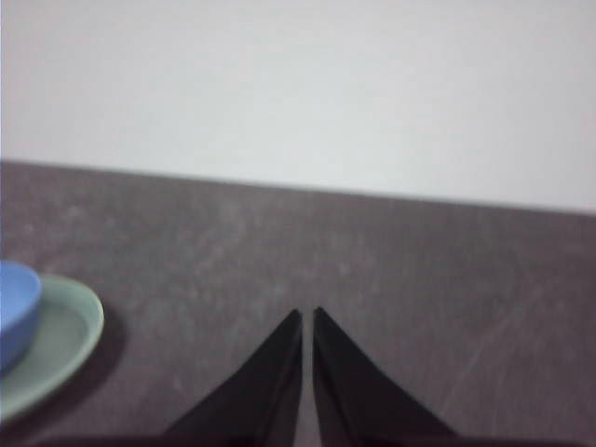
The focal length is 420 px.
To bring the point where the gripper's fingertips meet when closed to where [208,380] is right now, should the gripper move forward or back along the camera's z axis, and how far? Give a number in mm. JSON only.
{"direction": "forward", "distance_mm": 209}

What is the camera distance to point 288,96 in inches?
27.56

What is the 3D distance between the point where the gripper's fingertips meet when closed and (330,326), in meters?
0.016

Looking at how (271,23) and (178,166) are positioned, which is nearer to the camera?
(271,23)

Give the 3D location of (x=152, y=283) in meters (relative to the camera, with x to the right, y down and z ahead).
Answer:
(-0.166, 0.066, 0.455)

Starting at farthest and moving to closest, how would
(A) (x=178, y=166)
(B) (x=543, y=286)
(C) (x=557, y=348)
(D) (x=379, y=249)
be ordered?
1. (A) (x=178, y=166)
2. (D) (x=379, y=249)
3. (B) (x=543, y=286)
4. (C) (x=557, y=348)

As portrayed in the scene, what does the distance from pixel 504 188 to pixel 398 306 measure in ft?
1.265

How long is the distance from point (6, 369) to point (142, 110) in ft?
1.767

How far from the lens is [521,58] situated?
62.6 cm

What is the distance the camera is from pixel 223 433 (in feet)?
0.218

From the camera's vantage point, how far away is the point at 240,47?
0.681m

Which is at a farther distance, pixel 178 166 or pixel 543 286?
pixel 178 166

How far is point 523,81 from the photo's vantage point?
63.7 centimetres

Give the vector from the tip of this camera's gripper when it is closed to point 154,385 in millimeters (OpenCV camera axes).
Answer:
(-118, 96, 202)

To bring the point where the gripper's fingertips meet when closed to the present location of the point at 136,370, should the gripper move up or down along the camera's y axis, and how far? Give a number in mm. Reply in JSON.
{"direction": "down", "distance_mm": 89}

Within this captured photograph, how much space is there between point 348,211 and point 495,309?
282 mm

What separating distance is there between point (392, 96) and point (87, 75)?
52.9 cm

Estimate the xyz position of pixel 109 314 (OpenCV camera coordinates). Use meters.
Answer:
(-0.188, 0.088, 0.404)

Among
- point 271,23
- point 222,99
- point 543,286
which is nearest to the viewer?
point 543,286

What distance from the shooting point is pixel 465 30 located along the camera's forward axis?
62.3 centimetres

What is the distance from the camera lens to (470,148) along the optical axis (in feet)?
2.255

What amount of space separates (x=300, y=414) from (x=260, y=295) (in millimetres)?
157

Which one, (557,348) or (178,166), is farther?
(178,166)

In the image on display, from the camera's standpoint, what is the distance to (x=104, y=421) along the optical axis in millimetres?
294

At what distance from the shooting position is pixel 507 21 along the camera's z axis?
0.611 metres

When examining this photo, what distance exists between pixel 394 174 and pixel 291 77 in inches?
9.31

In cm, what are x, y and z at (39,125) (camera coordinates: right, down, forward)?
(-49.9, -18.2, 79.1)
